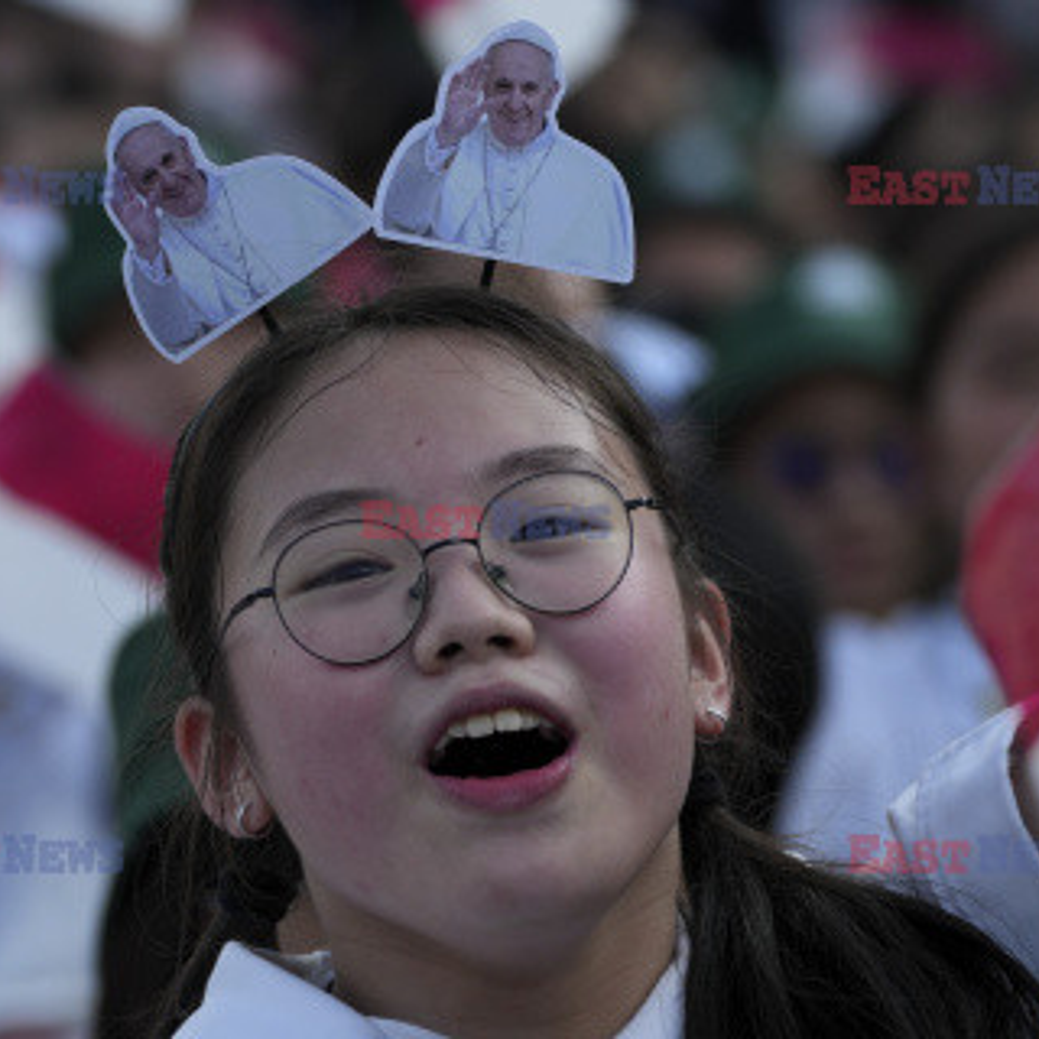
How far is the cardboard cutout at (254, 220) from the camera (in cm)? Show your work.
Edge pixels: (149, 342), (356, 194)
True size ≈ 7.2 cm
Size in the image = √((356 − 149)² + (342 − 194)²) = 254 px
Focal length ≈ 12170 px
Distance = focal length × true size / size in the image = 12170 × 7.2 / 254 = 345.0 cm
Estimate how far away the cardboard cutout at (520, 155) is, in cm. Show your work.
Edge pixels: (516, 21), (518, 266)
True size ≈ 6.9 cm
Size in the image = √((518 − 516)² + (266 − 21)²) = 245 px
Distance = focal length × true size / size in the image = 12170 × 6.9 / 245 = 342.7 cm
